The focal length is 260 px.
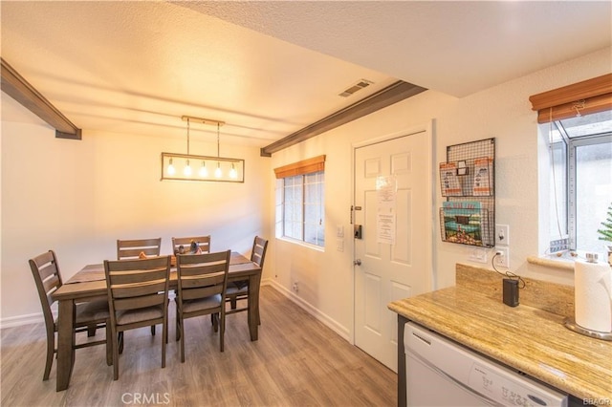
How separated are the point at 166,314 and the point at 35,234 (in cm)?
234

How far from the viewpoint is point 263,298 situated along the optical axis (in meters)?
3.96

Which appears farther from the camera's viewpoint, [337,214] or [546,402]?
[337,214]

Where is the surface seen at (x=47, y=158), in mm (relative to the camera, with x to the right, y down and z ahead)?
(-3216, -565, 3258)

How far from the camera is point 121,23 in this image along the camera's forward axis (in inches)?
55.7

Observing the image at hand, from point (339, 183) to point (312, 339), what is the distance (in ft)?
5.56

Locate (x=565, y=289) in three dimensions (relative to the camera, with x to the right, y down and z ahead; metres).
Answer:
(1.32, 0.44, 1.34)

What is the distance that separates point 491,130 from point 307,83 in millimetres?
1350

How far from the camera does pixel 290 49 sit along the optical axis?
1642 mm

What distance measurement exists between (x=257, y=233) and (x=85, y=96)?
2867 mm

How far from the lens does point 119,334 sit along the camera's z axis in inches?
95.6

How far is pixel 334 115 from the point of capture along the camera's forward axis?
285 centimetres

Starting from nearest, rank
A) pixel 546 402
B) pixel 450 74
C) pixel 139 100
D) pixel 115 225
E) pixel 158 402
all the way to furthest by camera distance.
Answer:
pixel 546 402, pixel 450 74, pixel 158 402, pixel 139 100, pixel 115 225

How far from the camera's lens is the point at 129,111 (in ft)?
9.03

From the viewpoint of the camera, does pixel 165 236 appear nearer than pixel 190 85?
No

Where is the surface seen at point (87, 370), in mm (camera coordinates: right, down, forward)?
(-1882, 1438, 2258)

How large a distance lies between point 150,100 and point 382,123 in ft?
7.15

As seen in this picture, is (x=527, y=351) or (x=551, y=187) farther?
(x=551, y=187)

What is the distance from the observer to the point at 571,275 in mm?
1328

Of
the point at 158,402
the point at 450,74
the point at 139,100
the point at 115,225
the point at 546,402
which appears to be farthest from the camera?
the point at 115,225

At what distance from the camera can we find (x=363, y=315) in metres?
2.56

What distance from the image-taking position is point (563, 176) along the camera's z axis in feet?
5.07

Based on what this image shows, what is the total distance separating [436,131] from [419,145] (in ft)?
0.53
